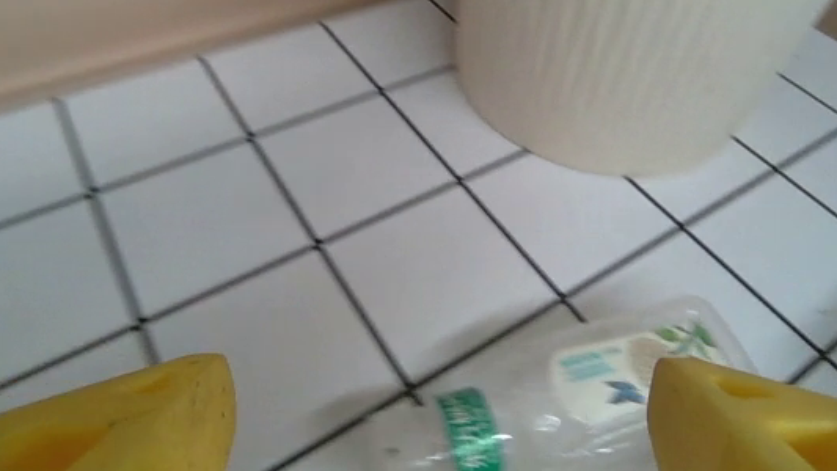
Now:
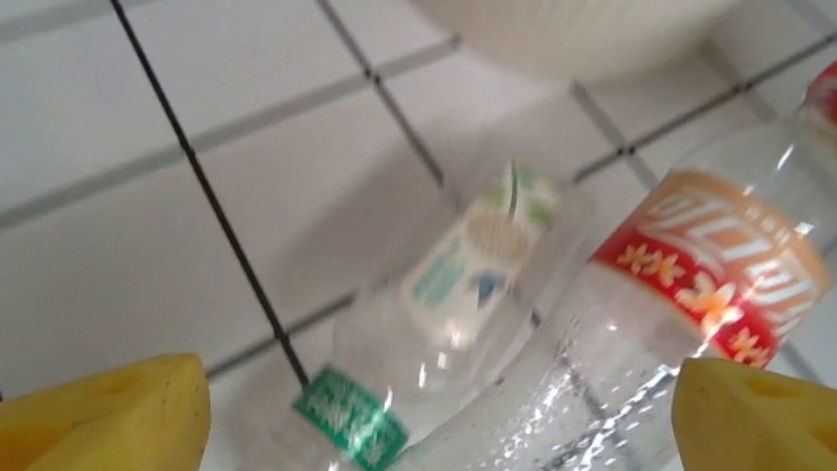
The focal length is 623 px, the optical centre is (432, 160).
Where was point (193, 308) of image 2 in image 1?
[335, 366]
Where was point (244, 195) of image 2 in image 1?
[367, 276]
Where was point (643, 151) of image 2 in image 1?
[695, 227]
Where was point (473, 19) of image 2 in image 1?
[537, 128]
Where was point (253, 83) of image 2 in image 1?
[365, 191]
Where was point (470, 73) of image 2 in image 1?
[538, 172]
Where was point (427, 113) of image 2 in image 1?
[508, 206]
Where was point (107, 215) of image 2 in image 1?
[261, 297]
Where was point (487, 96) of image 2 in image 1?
[555, 190]
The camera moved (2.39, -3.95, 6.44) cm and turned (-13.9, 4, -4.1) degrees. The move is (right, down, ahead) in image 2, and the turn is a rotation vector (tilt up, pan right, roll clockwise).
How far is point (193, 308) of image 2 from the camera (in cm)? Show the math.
Same point in image 1: (335, 366)
Lens distortion: small
Corrected for the turn = (335, 366) rotated by (13.9, -4, 4.1) degrees = (287, 201)
Parallax in y = 201 - 308 = -107 px
Pixels from centre = 201 - 160 = 41 px
Depth = (focal length * move down - pixels from centre * move ahead) / parallax = (623 * (-3.95) - 41 * 6.44) / (-107) = (-2460.85 - 264.04) / (-107) = -2724.89 / (-107) = 25.5 cm
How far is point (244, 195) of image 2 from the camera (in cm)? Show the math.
Same point in image 1: (367, 276)
Lens distortion: small
Corrected for the turn = (367, 276) rotated by (13.9, -4, 4.1) degrees = (321, 117)
Parallax in y = 117 - 195 = -78 px
Pixels from centre = 117 - 160 = -43 px
Depth = (focal length * move down - pixels from centre * move ahead) / parallax = (623 * (-3.95) - (-43) * 6.44) / (-78) = (-2460.85 - (-276.92)) / (-78) = -2183.93 / (-78) = 28.0 cm
